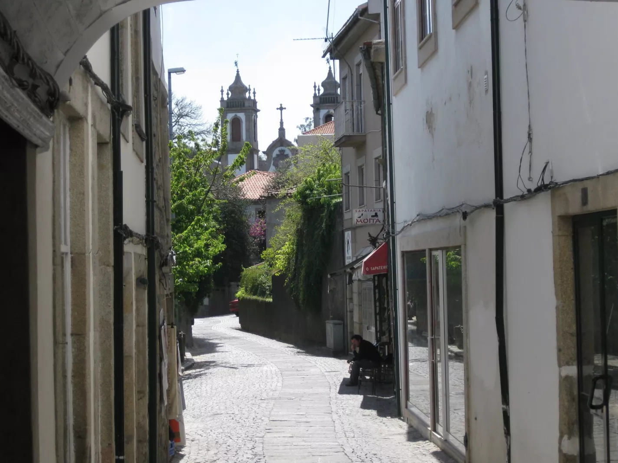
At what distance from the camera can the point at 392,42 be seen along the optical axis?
13368mm

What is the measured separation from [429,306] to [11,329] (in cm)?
779

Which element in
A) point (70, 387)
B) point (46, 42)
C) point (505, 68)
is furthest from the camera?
point (505, 68)

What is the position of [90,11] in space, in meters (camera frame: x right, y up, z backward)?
(-1.05, 1.06, -4.17)

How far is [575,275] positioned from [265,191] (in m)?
50.9

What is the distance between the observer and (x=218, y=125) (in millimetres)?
27531

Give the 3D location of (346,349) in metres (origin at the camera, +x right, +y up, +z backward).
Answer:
(1.15, -3.63, -26.68)

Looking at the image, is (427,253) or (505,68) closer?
(505,68)

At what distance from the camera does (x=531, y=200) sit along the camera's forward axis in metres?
7.17

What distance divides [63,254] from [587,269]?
3640 millimetres

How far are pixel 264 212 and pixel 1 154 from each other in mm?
54180

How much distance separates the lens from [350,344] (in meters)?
25.5

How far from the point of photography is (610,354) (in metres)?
5.86

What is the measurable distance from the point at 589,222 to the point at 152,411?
5.44 metres

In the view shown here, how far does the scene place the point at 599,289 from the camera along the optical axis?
6.03 m

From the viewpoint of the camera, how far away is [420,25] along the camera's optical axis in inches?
449

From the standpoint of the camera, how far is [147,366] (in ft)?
32.1

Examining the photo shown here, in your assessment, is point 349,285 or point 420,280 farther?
point 349,285

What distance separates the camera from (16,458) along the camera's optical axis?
3.74 metres

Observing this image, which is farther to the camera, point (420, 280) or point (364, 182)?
point (364, 182)

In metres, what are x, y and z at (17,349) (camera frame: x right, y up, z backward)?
(-1.25, -0.51, -3.74)

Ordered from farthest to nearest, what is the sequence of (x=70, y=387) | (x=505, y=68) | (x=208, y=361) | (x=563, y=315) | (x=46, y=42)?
(x=208, y=361), (x=505, y=68), (x=563, y=315), (x=70, y=387), (x=46, y=42)

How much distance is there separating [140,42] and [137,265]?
2643 mm
